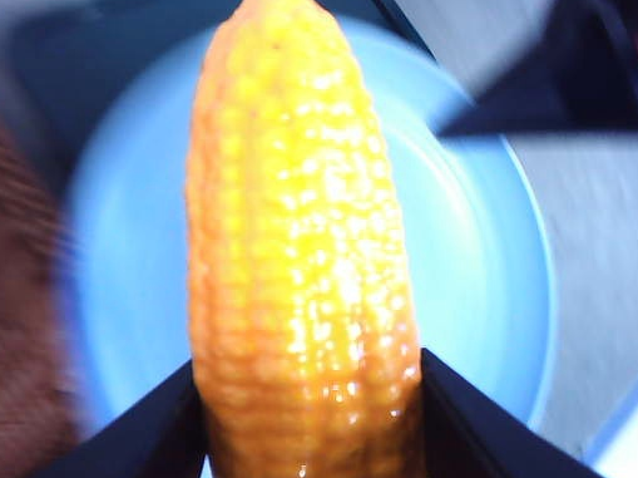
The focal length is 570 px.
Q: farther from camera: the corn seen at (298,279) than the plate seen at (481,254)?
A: Nope.
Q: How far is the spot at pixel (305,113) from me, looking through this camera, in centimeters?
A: 9.3 cm.
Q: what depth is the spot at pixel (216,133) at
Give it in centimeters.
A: 9.5 cm.
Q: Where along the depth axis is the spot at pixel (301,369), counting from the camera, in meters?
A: 0.087 m.
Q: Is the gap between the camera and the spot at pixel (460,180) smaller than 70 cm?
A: Yep.
